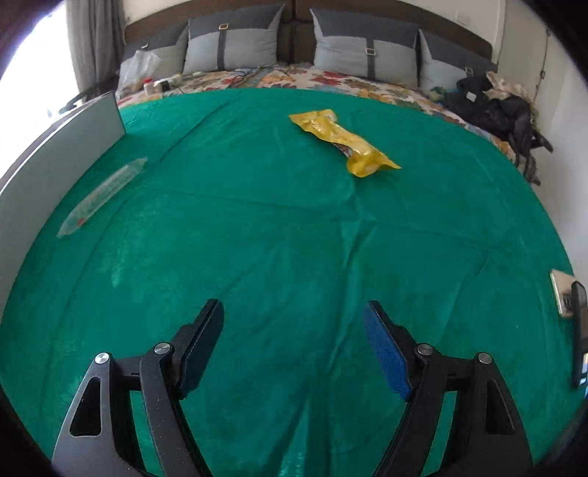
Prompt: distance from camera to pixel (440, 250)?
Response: approximately 17.1 cm

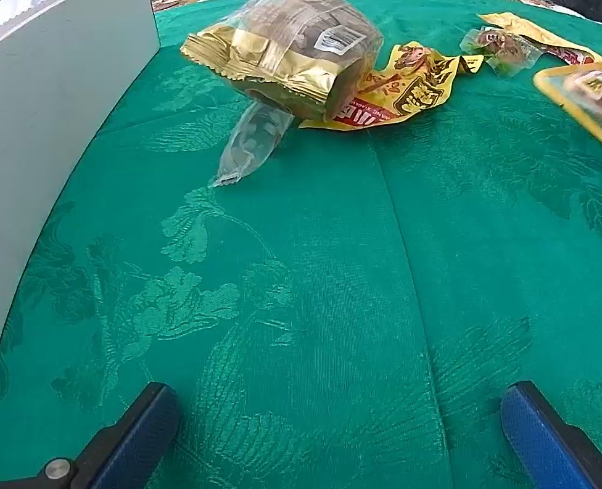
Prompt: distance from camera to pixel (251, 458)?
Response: approximately 9.9 cm

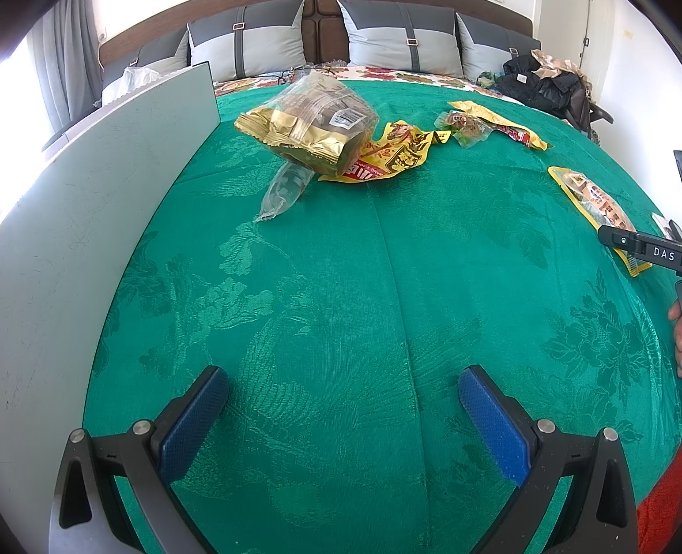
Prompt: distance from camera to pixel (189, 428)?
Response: approximately 7.0 cm

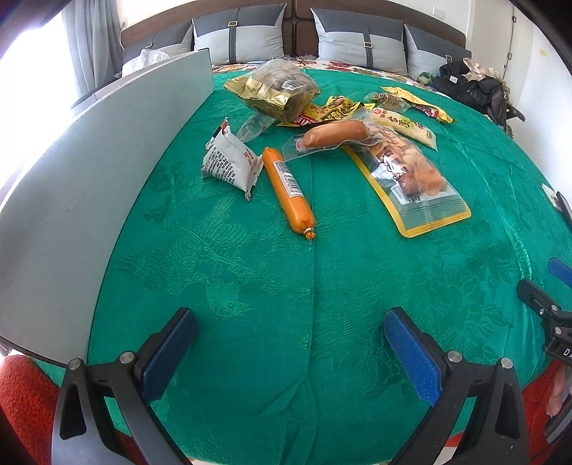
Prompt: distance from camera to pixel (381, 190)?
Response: approximately 15.9 cm

